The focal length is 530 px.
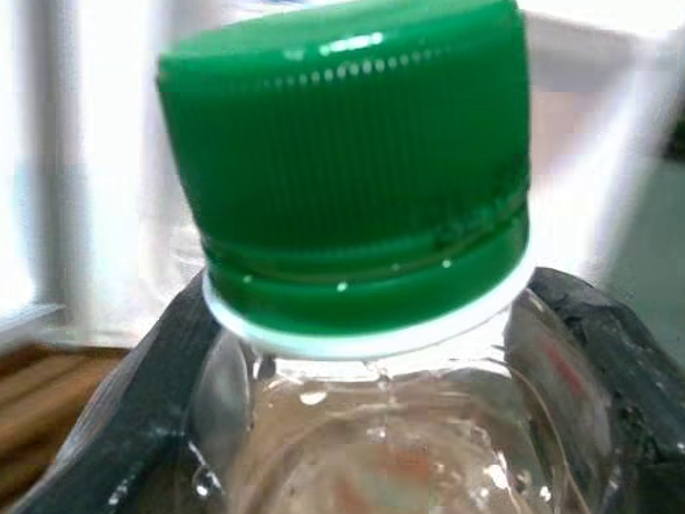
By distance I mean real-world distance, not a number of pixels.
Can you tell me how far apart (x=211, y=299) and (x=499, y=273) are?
3.8cm

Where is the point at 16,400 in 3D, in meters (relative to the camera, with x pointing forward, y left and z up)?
(0.371, 0.227, -0.100)

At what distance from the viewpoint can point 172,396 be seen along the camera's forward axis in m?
0.062

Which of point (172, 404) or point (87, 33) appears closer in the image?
point (172, 404)

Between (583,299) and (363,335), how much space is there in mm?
30

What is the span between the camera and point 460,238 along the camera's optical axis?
0.061 metres

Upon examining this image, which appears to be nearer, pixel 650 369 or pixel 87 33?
pixel 650 369

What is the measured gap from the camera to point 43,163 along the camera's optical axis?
338 mm

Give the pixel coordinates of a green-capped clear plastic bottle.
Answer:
[346, 172]

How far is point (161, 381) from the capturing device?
0.063 meters

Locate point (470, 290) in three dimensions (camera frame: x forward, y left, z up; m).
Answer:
(0.066, -0.016, -0.004)

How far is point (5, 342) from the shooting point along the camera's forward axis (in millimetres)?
358

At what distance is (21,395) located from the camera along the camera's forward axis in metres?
0.374

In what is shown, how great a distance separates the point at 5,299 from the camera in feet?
1.263

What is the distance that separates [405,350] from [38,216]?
1.176 ft

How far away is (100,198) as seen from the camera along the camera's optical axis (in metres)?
0.328

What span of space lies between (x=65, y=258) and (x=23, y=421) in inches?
4.80

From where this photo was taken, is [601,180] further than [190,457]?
Yes
